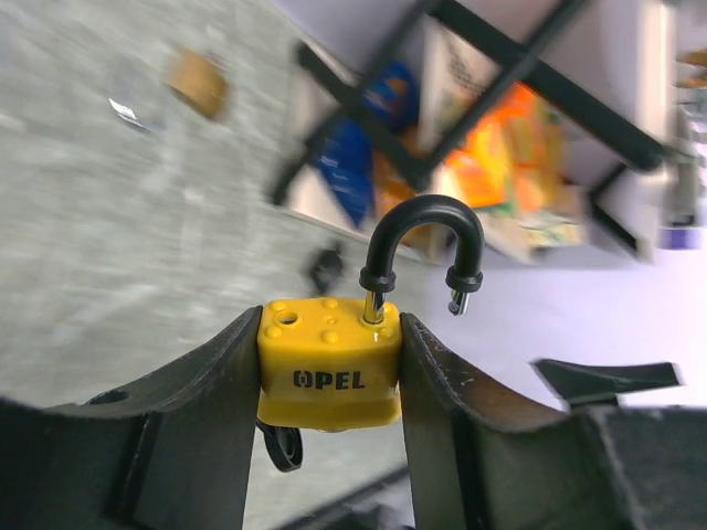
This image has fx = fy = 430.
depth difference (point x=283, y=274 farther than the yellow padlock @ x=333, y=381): 474 mm
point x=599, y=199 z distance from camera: 806 mm
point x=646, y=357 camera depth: 739 mm
